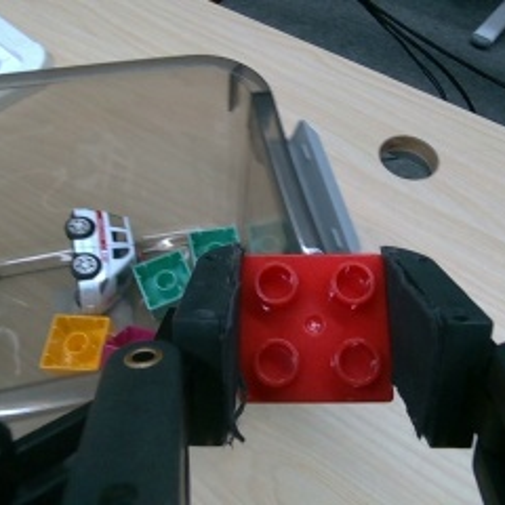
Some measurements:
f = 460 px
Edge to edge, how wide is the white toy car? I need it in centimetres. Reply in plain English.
A grasp on the white toy car requires a jaw opening of about 3.6 cm.
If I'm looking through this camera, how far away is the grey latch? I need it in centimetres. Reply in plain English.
Looking through the camera, the grey latch is about 21.5 cm away.
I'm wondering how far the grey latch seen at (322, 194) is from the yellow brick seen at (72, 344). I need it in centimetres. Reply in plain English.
Straight-line distance, the yellow brick seen at (72, 344) to the grey latch: 16.7 cm.
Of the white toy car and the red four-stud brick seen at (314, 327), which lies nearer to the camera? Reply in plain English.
Between the red four-stud brick seen at (314, 327) and the white toy car, the nearer to the camera turns out to be the red four-stud brick.
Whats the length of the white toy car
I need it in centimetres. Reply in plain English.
Along its longest axis, the white toy car measures 5.7 cm.
